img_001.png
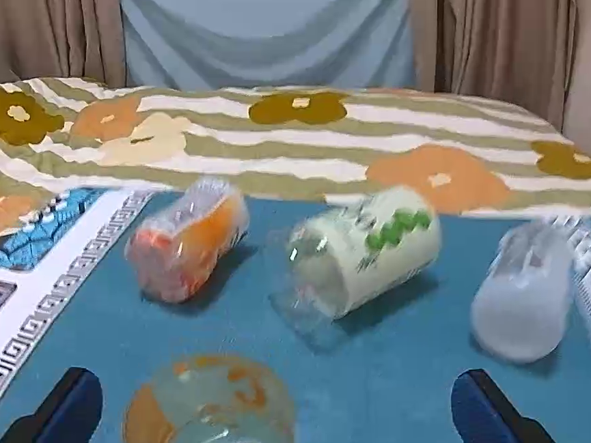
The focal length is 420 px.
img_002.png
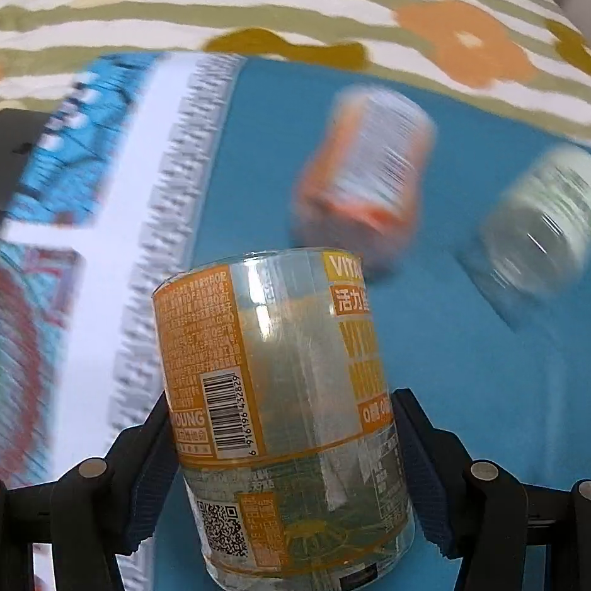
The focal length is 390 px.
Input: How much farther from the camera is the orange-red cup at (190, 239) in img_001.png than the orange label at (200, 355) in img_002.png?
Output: 19.1 centimeters
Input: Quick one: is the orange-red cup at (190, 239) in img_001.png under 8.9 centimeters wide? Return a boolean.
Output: true
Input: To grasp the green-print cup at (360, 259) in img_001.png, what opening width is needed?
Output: about 6.0 centimeters
